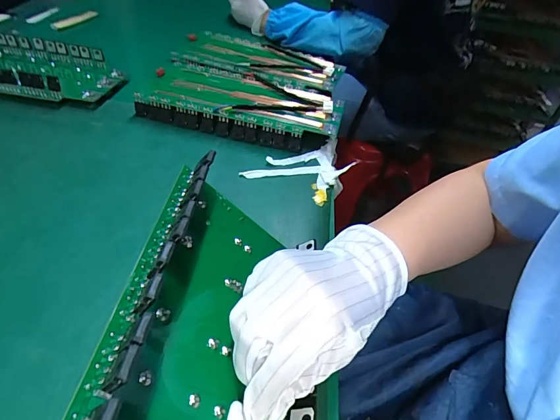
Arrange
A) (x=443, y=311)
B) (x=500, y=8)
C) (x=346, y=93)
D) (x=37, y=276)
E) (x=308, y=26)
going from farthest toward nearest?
(x=500, y=8) > (x=346, y=93) > (x=308, y=26) > (x=443, y=311) > (x=37, y=276)

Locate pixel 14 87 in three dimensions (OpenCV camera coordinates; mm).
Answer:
(-367, -169, 509)

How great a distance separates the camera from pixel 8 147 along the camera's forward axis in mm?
435

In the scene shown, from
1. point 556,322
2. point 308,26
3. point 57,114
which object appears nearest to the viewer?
point 556,322

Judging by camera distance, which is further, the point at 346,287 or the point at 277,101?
the point at 277,101

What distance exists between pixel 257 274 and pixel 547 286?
0.224 meters

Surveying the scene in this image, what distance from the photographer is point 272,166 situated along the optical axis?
1.542 ft

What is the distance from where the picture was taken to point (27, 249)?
0.340 m

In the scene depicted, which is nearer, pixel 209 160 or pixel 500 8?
pixel 209 160

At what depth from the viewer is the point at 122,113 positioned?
1.704 feet

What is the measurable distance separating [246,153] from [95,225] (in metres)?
0.200

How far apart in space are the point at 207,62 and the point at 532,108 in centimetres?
140.3

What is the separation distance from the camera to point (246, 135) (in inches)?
19.71

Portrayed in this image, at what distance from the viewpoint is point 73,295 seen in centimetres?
31.7

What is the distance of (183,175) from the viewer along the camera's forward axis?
0.294 metres

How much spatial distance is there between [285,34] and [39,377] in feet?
2.393

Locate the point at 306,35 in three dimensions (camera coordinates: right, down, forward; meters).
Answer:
(0.054, -0.362, 0.763)

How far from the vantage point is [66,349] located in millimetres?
281

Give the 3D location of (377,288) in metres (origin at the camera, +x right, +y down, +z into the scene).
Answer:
(0.067, 0.054, 0.252)

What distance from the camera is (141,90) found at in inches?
21.14

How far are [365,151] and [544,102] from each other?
0.943m

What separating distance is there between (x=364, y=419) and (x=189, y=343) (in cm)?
22.9

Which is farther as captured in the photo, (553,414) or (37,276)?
(37,276)
